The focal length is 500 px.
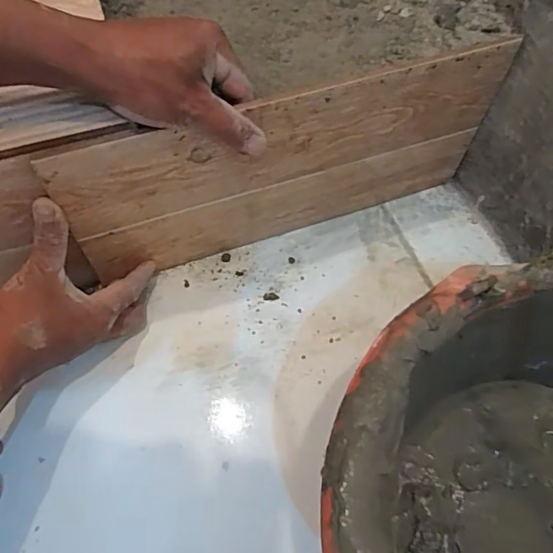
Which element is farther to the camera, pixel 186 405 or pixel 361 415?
pixel 186 405

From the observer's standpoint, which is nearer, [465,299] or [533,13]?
[465,299]

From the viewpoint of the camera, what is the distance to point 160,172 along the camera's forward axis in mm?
394

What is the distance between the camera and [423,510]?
0.333 metres

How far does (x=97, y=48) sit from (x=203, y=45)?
0.068m

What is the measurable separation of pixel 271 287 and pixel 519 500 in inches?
10.96

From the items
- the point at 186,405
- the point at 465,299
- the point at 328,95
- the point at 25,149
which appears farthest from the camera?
the point at 186,405

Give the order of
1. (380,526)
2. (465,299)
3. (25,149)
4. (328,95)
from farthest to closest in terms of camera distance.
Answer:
(328,95)
(25,149)
(465,299)
(380,526)

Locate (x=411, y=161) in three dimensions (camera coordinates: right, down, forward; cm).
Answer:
(13.8, -11.7, 51.3)

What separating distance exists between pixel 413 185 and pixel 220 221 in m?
0.225

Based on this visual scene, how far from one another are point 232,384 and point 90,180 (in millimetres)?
215

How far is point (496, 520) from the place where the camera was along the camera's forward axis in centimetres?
33.7

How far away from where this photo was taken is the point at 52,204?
1.240ft

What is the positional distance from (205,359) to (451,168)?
33.7 centimetres

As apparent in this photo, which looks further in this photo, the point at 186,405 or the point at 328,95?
the point at 186,405

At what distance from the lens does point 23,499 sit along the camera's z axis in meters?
0.408

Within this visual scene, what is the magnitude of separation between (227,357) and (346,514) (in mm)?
254

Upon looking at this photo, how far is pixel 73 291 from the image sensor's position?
0.398 metres

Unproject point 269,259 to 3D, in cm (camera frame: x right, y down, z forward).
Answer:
(-0.8, -1.8, 52.6)

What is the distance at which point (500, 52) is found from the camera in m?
0.424

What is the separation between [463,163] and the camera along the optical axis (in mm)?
544

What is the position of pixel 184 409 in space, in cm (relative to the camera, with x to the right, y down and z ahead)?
(-8.2, 11.9, 44.7)

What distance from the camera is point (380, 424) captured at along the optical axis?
10.02 inches
